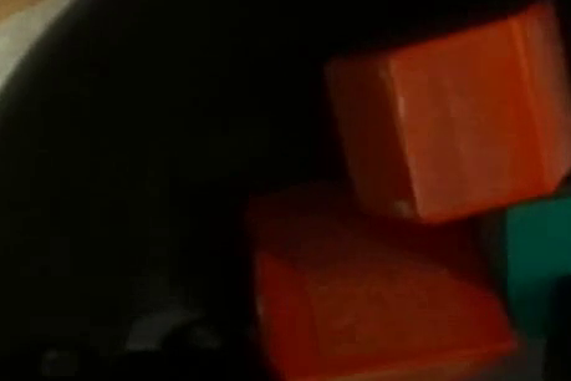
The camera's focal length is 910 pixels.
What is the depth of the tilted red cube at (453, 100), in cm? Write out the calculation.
True size: about 2.7 cm
Edge pixels: (435, 36), (484, 211)
Apparent size = sqrt((484 - 435)^2 + (211 - 36)^2) = 182 px
Distance = focal length * true size / apparent size = 910 * 2.7 / 182 = 13.5 cm
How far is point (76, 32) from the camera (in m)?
0.112
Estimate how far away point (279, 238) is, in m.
0.157
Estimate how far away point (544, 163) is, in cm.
13.5
